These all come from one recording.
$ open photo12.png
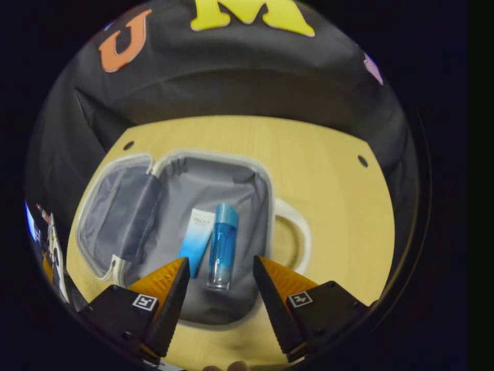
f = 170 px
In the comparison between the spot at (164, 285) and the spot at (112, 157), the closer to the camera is the spot at (164, 285).
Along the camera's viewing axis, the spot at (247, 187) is 32.2 centimetres out.
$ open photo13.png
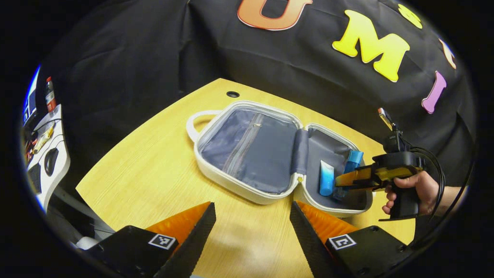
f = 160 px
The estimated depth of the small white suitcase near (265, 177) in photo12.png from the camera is 25.6 centimetres.
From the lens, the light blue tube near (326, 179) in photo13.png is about 31.6 centimetres away.
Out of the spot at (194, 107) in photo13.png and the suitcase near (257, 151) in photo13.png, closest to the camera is the suitcase near (257, 151) in photo13.png.
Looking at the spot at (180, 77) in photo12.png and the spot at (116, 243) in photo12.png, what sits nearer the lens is the spot at (116, 243) in photo12.png.
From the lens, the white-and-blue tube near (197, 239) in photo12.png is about 24.9 centimetres away.
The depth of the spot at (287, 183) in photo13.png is 26.7 centimetres.
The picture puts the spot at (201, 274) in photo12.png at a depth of 22.6 centimetres.
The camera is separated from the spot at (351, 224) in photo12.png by 29.1 centimetres.
